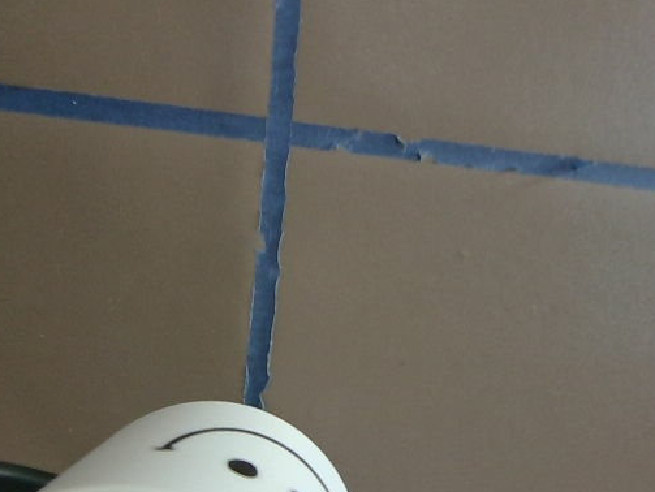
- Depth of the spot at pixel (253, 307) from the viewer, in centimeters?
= 23
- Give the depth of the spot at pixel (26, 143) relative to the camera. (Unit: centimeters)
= 22
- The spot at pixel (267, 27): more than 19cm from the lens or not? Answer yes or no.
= Yes.
